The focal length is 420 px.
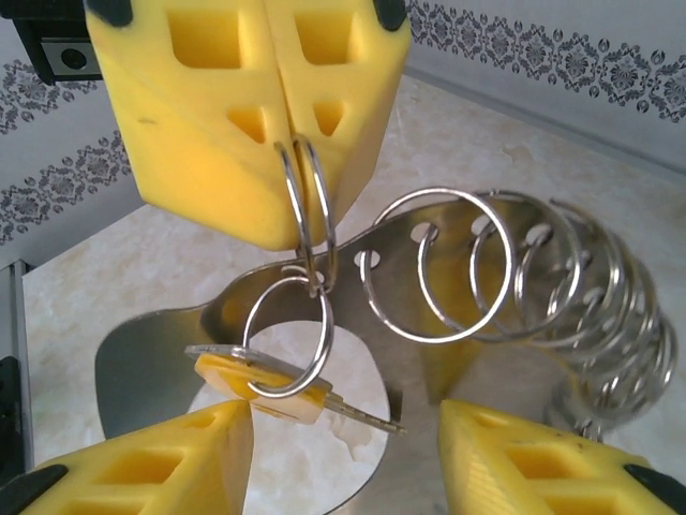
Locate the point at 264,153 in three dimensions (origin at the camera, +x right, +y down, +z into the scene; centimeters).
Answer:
(-1.1, -1.6, 6.1)

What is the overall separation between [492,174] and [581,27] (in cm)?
19.0

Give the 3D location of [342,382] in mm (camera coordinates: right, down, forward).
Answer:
(-1, 113, 396)

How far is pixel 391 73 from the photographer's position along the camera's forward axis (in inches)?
2.85

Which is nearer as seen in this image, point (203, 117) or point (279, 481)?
point (203, 117)

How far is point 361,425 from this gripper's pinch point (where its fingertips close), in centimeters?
29.2

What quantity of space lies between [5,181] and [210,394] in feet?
1.559

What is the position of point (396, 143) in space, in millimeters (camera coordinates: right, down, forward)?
(78, -175, 620)

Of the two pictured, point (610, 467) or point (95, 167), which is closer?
point (610, 467)

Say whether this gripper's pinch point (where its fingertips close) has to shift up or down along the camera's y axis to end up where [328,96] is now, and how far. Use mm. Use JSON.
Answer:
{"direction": "up", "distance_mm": 61}

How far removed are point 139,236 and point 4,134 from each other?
0.220 metres

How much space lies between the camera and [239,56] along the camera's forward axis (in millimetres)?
68

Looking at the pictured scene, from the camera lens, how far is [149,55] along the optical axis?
5.9 cm

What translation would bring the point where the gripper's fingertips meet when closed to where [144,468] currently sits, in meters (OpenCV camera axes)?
(-0.035, 0.000, -0.021)

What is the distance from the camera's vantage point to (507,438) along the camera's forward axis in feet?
0.236

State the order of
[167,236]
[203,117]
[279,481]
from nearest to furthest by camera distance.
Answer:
[203,117] → [279,481] → [167,236]

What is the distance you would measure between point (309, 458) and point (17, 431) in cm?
33.1

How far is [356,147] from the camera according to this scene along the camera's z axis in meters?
0.068

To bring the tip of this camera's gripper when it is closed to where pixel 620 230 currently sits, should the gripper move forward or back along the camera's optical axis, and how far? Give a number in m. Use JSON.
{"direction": "forward", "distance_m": 0.334}

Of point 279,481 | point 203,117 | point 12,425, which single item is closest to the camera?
point 203,117

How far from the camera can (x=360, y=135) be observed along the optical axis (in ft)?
0.225

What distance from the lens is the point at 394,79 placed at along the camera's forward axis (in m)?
0.075

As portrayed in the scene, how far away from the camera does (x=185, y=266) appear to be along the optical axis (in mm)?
560

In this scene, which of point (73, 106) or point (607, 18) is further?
point (73, 106)

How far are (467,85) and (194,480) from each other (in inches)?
28.86

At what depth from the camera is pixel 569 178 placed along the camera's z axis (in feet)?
1.604

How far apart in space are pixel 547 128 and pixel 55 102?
0.683 metres
